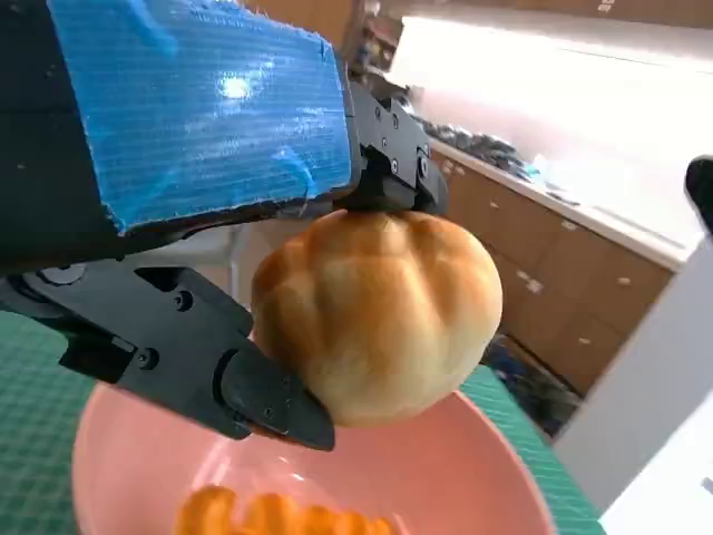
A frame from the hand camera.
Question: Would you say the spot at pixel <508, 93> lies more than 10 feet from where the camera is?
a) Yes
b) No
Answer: b

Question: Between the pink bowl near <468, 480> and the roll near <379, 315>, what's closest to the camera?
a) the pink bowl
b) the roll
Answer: b

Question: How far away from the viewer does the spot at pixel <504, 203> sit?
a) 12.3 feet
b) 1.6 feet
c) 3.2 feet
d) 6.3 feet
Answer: d

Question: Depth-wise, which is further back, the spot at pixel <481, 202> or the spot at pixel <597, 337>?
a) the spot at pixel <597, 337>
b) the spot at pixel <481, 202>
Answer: b

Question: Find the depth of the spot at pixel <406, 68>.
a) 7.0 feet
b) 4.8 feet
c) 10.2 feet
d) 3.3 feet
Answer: c

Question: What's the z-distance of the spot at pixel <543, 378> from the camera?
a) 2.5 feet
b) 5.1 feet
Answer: b

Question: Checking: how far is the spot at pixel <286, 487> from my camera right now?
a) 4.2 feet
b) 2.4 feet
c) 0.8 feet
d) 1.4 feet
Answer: c

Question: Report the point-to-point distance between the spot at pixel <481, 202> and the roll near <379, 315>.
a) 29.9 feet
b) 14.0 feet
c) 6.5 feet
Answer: c

